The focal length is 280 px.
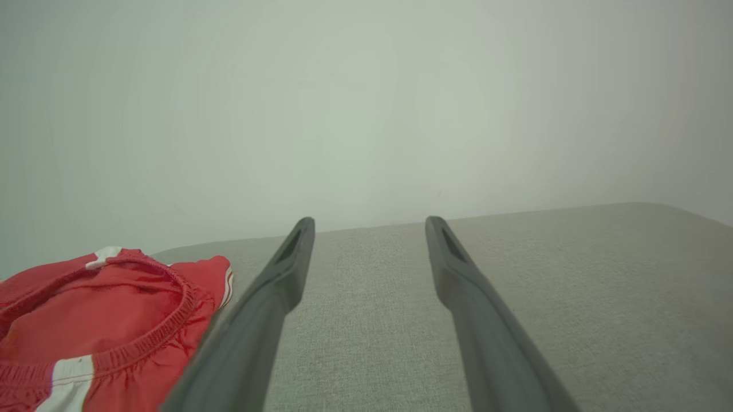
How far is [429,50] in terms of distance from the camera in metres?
0.56

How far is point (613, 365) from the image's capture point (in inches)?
9.15

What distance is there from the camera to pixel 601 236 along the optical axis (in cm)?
42.6

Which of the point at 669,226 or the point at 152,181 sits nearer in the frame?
the point at 669,226

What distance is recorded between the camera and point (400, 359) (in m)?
0.25

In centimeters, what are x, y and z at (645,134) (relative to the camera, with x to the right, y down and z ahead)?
(67.4, -21.3, 66.6)

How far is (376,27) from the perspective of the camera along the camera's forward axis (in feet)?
1.76

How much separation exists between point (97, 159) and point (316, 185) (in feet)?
1.55

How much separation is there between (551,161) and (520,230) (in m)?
0.33

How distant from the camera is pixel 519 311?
0.954 feet

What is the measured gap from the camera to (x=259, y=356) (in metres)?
0.07

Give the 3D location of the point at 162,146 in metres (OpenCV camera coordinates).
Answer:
(-0.438, -0.156, 0.571)

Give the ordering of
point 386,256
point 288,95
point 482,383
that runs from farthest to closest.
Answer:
point 288,95, point 386,256, point 482,383

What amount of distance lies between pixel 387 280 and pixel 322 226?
0.35m

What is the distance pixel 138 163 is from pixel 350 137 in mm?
459

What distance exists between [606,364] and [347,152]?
1.748 feet

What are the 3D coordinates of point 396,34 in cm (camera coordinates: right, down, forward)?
(4.9, -36.7, 54.3)

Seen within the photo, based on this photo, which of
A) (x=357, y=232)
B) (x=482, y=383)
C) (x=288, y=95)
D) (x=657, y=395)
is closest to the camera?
(x=482, y=383)

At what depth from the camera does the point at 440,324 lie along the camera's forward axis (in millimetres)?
279

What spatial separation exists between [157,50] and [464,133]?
0.64 metres

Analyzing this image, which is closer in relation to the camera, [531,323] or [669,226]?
[531,323]

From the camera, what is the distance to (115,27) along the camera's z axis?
0.49 metres

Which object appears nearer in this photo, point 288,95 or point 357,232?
point 357,232
